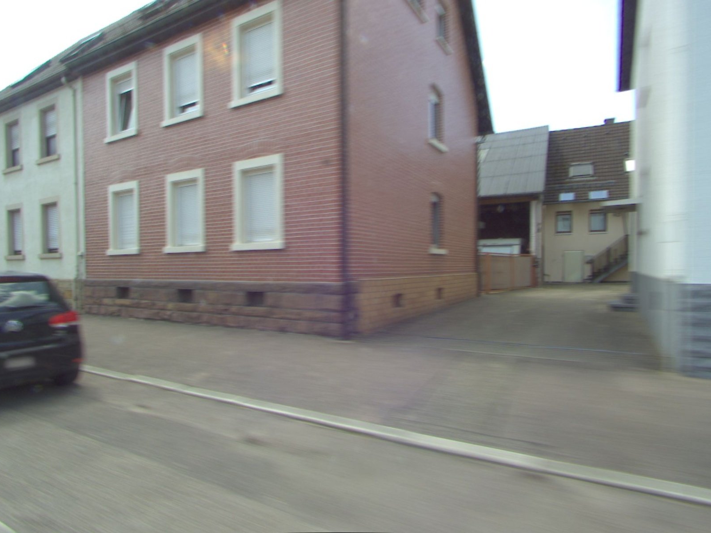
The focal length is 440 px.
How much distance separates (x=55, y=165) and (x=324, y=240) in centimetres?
1052

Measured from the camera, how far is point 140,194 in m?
11.2

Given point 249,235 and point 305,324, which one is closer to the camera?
point 305,324

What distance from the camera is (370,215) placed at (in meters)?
9.15

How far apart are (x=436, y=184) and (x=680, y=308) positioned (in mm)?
7740

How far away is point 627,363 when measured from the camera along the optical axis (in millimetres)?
6333

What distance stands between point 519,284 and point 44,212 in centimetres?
1879

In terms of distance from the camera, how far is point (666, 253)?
23.8 ft

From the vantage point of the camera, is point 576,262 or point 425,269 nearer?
point 425,269

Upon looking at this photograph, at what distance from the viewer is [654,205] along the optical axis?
28.3 feet

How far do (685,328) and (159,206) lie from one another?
10.6m

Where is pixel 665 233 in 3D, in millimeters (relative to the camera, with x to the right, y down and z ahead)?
(5001, -501, 7282)

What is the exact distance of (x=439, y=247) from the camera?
1334 cm

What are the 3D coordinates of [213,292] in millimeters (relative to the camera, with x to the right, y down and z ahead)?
(-3234, 553, 9738)

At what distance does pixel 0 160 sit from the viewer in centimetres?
1539

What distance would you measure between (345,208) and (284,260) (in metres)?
1.67

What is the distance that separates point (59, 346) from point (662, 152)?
9.54 m

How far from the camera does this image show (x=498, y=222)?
27891 mm

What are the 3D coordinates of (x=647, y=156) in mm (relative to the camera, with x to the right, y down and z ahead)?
(6399, -2323, 9913)

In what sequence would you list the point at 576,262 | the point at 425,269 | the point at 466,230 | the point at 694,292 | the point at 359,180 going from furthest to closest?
the point at 576,262, the point at 466,230, the point at 425,269, the point at 359,180, the point at 694,292

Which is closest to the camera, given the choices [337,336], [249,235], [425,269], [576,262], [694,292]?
[694,292]

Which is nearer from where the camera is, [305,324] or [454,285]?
[305,324]

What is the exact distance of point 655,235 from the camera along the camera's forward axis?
28.2ft
